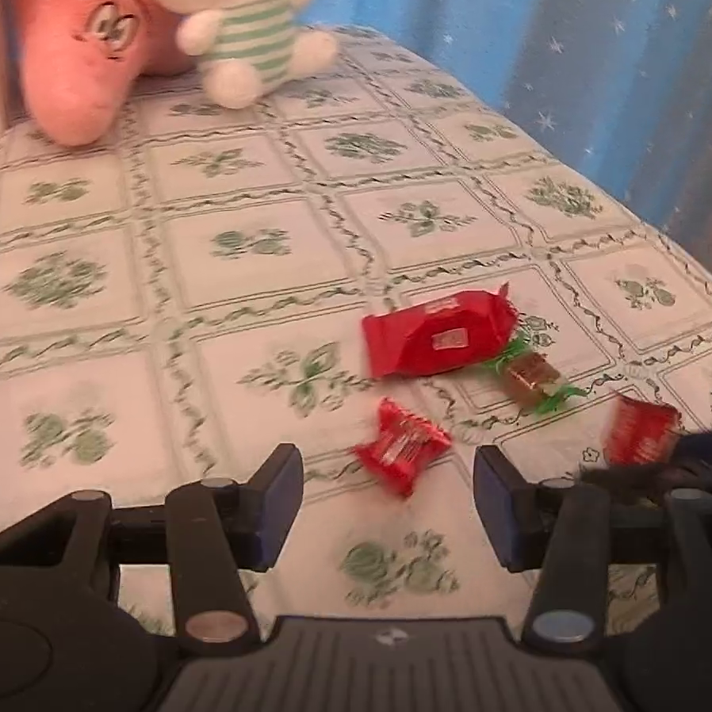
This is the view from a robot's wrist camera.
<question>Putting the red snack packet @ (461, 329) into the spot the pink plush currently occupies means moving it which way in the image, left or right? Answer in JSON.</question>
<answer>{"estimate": "left"}</answer>
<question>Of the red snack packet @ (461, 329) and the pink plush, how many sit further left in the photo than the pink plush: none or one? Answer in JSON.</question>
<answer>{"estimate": "none"}</answer>
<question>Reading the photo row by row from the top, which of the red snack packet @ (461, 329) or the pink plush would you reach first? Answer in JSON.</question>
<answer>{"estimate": "the pink plush"}</answer>
